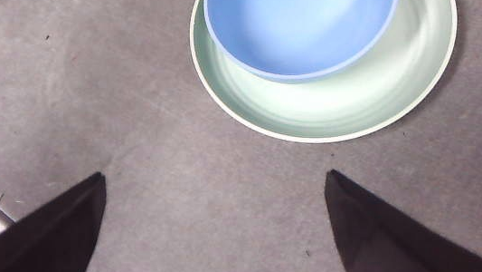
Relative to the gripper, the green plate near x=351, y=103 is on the right.
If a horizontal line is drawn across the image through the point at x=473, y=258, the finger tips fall above it.
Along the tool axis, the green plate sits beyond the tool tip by 0.18 meters.
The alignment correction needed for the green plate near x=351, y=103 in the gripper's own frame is 0.10 meters to the right and 0.05 meters down.
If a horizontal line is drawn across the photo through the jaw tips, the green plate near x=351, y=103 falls above it.
